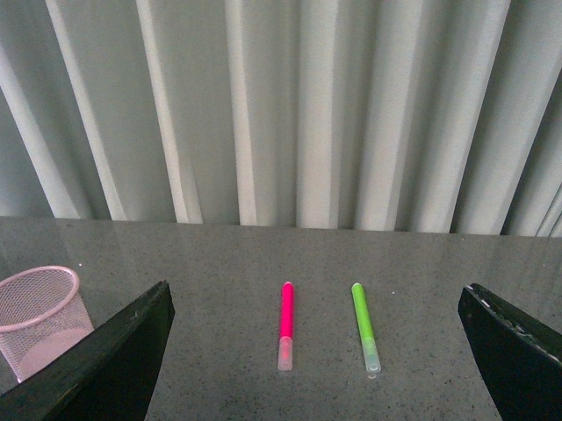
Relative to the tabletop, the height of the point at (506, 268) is 0 cm.
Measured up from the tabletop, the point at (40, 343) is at 8 cm.
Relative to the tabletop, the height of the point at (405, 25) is 33 cm.
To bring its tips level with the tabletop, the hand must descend 27 cm.
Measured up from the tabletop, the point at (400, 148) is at 16 cm.
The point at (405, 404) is 0 cm above the tabletop.
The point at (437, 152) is 15 cm above the tabletop.
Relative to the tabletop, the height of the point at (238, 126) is 19 cm.
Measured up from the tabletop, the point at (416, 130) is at 18 cm.
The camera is 33 cm above the tabletop.
